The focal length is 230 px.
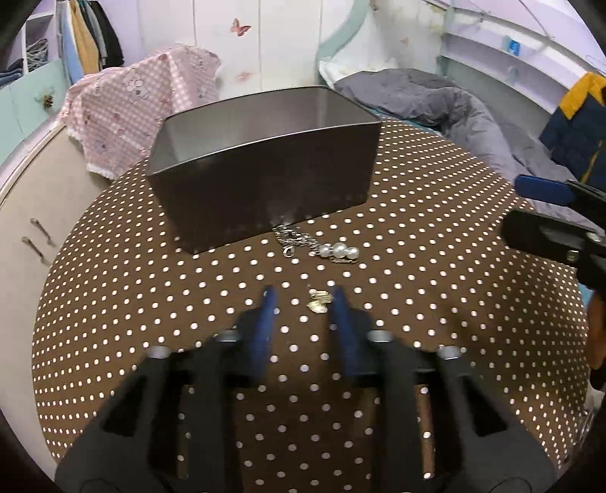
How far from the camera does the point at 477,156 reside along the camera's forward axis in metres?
0.58

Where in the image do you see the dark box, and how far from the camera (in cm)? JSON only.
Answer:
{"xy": [264, 190], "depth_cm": 13.1}

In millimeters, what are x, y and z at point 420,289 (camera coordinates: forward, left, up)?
(129, -72, -34)

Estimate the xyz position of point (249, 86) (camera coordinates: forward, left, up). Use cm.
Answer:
(127.4, 35.7, 96.1)

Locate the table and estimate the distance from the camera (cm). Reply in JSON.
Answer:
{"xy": [455, 302], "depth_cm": 12.1}

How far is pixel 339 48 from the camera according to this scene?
46.79 inches

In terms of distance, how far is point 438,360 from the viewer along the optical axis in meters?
0.06

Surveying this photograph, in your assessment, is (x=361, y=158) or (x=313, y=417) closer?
(x=313, y=417)

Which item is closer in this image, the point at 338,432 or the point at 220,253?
the point at 338,432

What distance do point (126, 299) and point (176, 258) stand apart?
0.05 metres

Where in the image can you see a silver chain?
(290, 237)

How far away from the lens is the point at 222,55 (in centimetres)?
105.6

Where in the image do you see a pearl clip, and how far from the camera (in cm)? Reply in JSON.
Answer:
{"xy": [339, 251], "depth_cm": 13.9}

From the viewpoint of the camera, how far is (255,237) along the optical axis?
0.507ft

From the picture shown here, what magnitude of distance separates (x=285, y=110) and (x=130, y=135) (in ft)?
2.66

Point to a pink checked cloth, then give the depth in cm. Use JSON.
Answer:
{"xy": [132, 113], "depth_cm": 58.1}

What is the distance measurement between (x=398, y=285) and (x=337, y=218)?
64 millimetres

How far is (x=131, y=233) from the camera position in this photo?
0.15 m

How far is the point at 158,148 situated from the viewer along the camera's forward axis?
0.385 feet

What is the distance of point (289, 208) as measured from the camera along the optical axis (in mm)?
149

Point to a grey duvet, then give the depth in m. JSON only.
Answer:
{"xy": [435, 101], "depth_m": 0.827}

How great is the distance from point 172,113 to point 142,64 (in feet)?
0.76

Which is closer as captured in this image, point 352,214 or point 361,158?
point 361,158
